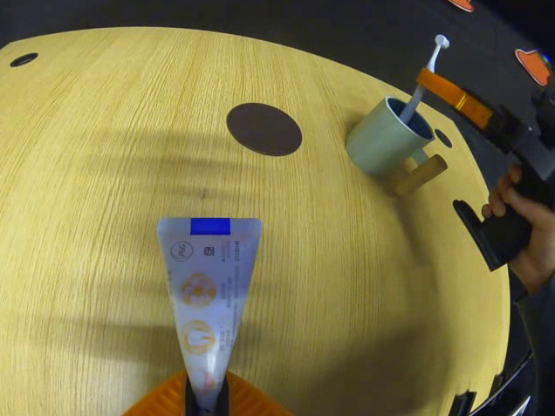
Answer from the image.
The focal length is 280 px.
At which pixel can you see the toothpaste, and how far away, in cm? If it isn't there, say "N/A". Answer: [206, 292], 9.1cm
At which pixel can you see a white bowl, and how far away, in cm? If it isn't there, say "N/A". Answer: N/A
